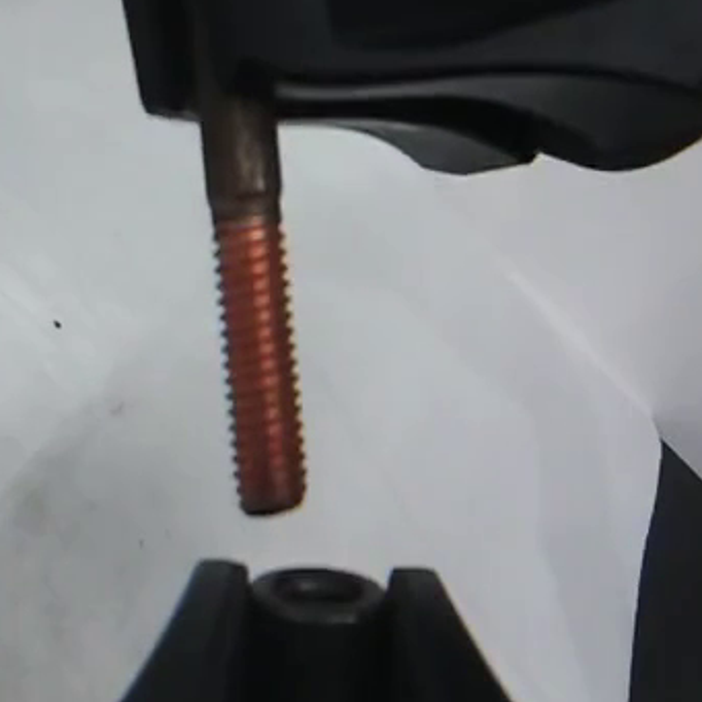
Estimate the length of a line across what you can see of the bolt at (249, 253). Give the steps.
Real size ≈ 4.3 cm
Endpoints: (236, 99), (271, 513)
Apparent size = √((271 - 236)² + (513 - 99)²) = 415 px
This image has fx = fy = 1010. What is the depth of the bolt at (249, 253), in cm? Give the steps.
Distance = focal length · real size / apparent size = 1010 · 4.3 / 415 = 10.5 cm
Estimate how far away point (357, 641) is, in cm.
10.2
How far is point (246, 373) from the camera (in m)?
0.10
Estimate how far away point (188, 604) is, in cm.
10.5
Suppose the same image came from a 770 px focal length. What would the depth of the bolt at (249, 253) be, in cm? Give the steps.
Distance = focal length · real size / apparent size = 770 · 4.3 / 415 = 8.0 cm
